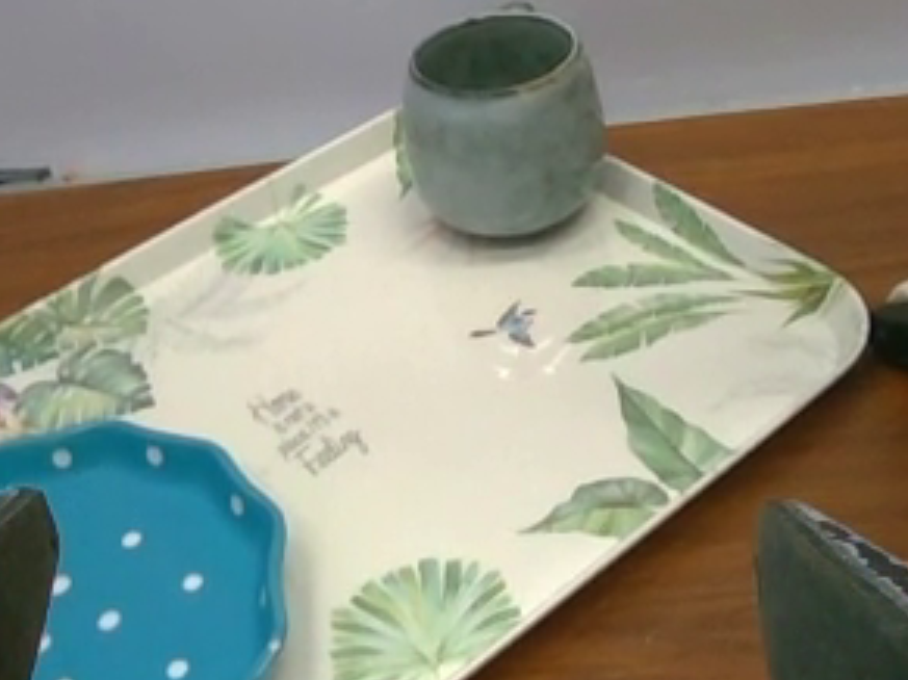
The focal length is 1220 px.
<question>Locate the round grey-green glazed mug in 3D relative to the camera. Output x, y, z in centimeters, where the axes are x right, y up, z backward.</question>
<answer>1.7, 9.3, -53.6</answer>
